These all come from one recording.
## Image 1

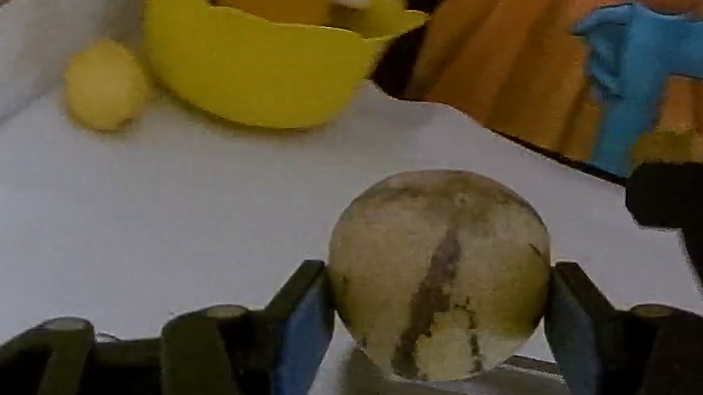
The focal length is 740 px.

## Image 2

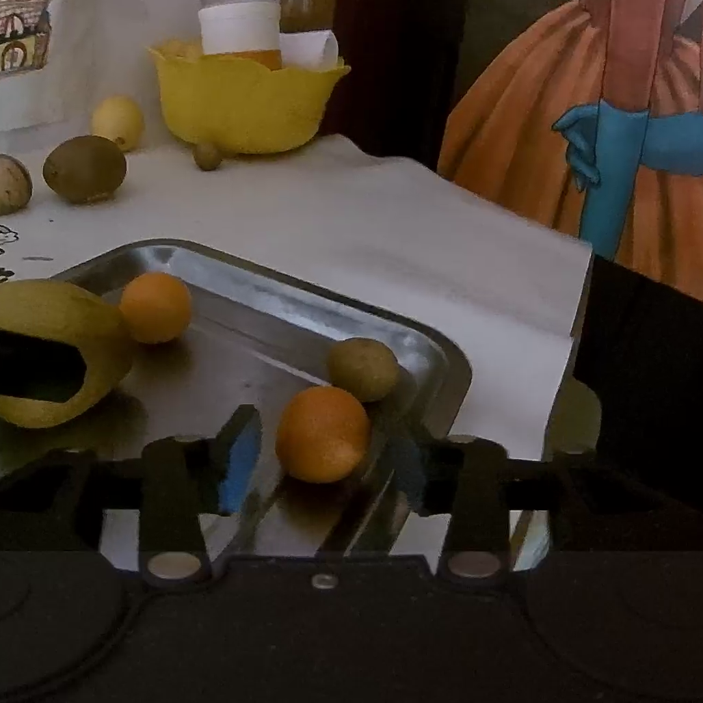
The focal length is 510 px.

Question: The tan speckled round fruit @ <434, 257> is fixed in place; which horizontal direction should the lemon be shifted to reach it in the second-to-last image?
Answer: Right.

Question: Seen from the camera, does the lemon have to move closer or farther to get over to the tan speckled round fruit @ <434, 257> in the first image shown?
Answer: Closer.

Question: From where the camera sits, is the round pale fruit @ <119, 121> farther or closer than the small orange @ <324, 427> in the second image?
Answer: Farther.

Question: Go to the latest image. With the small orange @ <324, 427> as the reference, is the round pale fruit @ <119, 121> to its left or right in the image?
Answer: Left.

